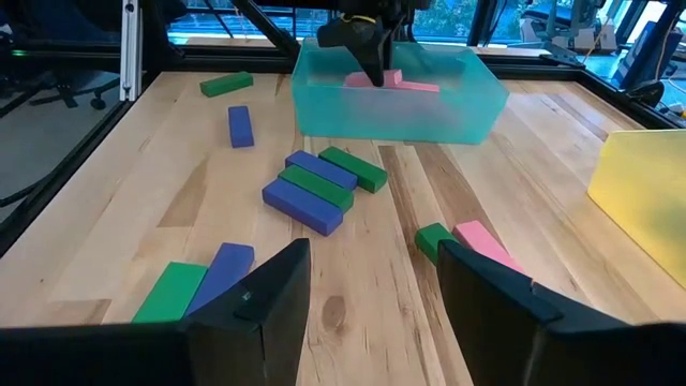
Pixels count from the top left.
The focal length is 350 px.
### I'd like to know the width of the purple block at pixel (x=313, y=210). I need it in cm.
2.7 centimetres

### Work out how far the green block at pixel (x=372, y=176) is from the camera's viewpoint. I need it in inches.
13.7 inches

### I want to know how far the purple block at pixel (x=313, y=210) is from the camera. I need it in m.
0.304 metres

